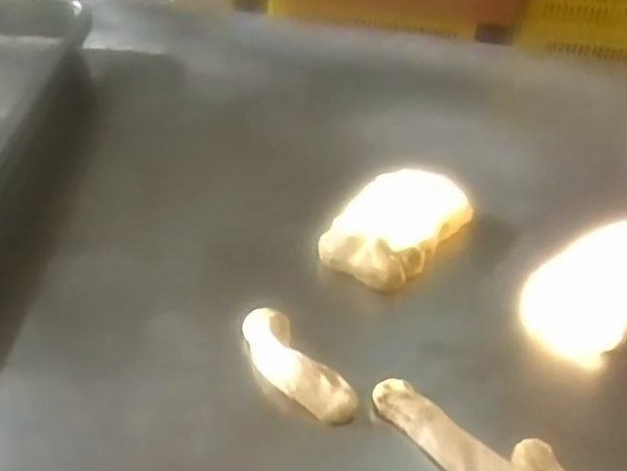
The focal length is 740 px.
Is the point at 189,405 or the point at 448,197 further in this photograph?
the point at 448,197

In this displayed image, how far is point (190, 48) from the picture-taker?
1.11 metres

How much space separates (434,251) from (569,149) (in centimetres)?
34.8

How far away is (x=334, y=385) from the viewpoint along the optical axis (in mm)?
631

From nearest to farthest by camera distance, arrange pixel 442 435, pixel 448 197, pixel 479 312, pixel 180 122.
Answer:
1. pixel 442 435
2. pixel 479 312
3. pixel 448 197
4. pixel 180 122

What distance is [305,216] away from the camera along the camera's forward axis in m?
0.84

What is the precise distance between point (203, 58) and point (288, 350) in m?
0.58

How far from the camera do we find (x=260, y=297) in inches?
29.02

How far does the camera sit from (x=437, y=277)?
76.9 centimetres

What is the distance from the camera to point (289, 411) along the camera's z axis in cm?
62.8

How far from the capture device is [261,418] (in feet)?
2.04

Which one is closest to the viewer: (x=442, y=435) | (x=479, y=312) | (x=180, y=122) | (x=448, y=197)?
(x=442, y=435)

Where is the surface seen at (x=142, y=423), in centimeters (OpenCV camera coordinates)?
(-14.0, 15.4, 60.5)

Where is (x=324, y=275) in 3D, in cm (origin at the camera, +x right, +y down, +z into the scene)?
(1.1, 4.2, 77.2)

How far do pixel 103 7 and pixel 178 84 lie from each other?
249 millimetres

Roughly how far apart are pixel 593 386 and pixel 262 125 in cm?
52.3

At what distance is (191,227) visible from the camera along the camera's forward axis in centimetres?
82.4

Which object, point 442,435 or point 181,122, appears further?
point 181,122

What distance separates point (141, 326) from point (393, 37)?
0.72 meters

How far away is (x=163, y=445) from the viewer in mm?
592

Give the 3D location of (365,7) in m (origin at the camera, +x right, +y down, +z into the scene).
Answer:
(0.144, -0.623, 2.081)

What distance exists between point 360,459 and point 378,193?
329 millimetres

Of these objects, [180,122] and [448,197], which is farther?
[180,122]
